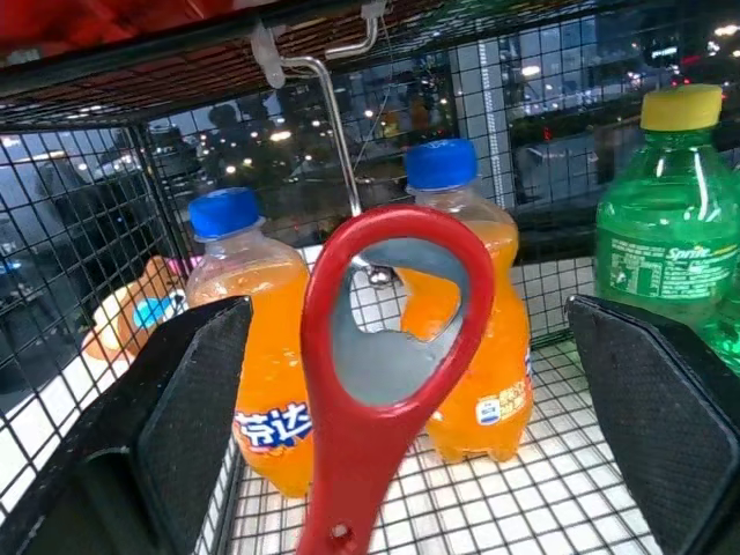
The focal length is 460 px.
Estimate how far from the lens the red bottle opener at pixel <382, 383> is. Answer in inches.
3.9 in.
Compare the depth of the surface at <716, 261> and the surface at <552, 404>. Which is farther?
The surface at <552, 404>.
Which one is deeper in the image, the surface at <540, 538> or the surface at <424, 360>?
The surface at <540, 538>.
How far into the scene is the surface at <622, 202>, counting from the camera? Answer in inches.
8.6 in.
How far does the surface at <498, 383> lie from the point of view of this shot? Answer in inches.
9.0 in.
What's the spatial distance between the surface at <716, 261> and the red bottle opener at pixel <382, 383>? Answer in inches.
7.4 in.
